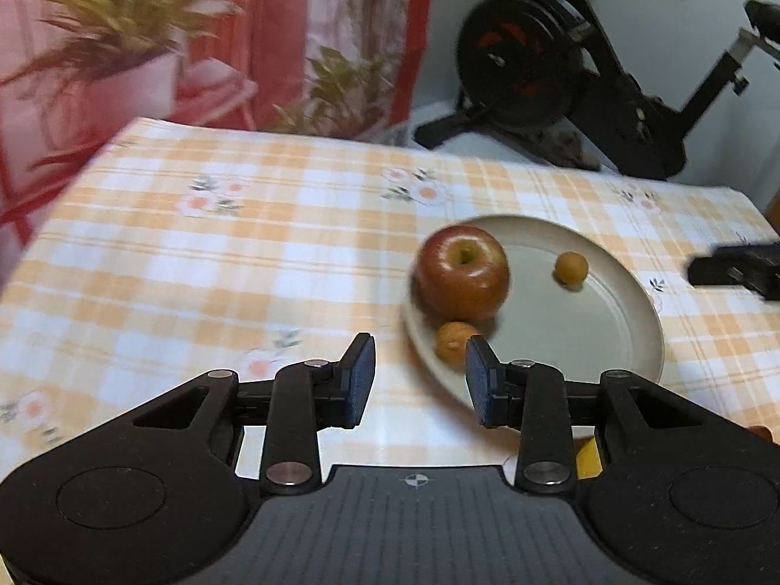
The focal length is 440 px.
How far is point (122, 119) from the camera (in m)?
0.449
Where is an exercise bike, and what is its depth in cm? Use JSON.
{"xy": [522, 48], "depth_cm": 126.0}
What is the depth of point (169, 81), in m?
0.487
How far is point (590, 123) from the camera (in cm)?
125.5
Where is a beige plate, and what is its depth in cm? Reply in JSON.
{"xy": [607, 326], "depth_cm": 31.8}
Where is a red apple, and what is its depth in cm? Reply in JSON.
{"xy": [460, 273], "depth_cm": 26.9}
